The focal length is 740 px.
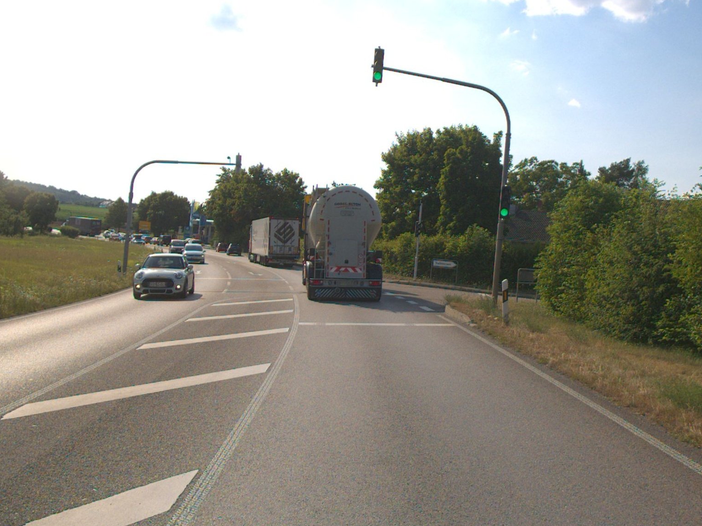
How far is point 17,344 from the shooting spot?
12.5 meters

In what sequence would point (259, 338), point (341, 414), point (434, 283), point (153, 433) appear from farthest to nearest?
point (434, 283) → point (259, 338) → point (341, 414) → point (153, 433)

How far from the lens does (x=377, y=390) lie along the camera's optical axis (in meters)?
8.51

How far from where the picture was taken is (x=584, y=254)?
17721 mm

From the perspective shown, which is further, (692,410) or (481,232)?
(481,232)

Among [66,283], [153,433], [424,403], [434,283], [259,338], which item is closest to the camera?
[153,433]

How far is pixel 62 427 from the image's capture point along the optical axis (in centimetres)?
662

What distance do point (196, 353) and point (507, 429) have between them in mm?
6198

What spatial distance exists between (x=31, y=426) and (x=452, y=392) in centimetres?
431

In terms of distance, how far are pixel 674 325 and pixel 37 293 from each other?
1671 cm

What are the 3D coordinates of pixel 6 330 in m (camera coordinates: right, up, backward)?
(-6.62, -1.25, -14.61)

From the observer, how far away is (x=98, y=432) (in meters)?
6.44

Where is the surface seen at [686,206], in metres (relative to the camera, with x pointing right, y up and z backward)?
(6.21, 1.01, -13.44)

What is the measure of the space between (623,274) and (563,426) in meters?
8.50

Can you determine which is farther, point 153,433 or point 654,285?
point 654,285

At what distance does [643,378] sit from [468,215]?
37619 mm

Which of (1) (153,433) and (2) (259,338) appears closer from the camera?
(1) (153,433)

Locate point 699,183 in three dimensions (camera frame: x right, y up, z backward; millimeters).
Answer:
(6677, 1455, -13913)

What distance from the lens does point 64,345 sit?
12367 millimetres

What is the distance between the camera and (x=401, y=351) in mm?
12069

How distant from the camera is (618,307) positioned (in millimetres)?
15077

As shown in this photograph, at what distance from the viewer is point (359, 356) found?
11.5 metres

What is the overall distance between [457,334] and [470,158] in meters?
34.4
